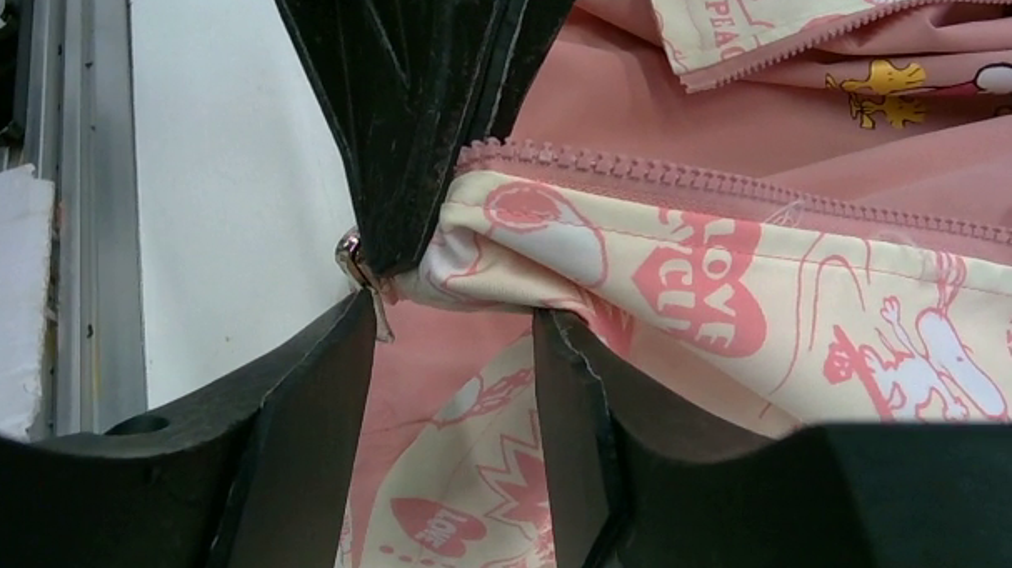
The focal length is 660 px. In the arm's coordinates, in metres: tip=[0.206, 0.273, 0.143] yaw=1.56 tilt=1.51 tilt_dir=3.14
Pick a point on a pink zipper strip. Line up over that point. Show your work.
Pink zipper strip: pixel (651, 182)
Going straight down, the gripper lands at: (451, 310)
Error right in the image ≈ 0.042 m
Error up in the image ≈ 0.012 m
Image right, in the arm's axes = (cos(yaw), sin(yaw)) = (cos(1.56), sin(1.56)) = (0.011, 1.000)
Image up, in the arm's axes = (-sin(yaw), cos(yaw)) = (-1.000, 0.011)
Move = error right × image right + error up × image up = 0.042 × (0.011, 1.000) + 0.012 × (-1.000, 0.011) = (-0.012, 0.042) m
Goal = tip + move = (0.206, 0.273) + (-0.012, 0.042) = (0.194, 0.315) m
Distance to move = √((-0.012)² + 0.042²) = 0.044 m
Lined up to begin with (within 0.02 m)? 0.044 ≥ 0.02, so no
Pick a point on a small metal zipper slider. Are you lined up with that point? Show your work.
Small metal zipper slider: pixel (354, 257)
Going straight down, the gripper lands at: (451, 310)
Error right in the image ≈ -0.020 m
Error up in the image ≈ 0.006 m
Image right, in the arm's axes = (cos(yaw), sin(yaw)) = (cos(1.56), sin(1.56)) = (0.011, 1.000)
Image up, in the arm's axes = (-sin(yaw), cos(yaw)) = (-1.000, 0.011)
Move = error right × image right + error up × image up = -0.020 × (0.011, 1.000) + 0.006 × (-1.000, 0.011) = (-0.006, -0.020) m
Goal = tip + move = (0.206, 0.273) + (-0.006, -0.020) = (0.200, 0.253) m
Distance to move = √((-0.006)² + (-0.020)²) = 0.021 m
Lined up (within 0.02 m)? 0.021 ≥ 0.02, so no
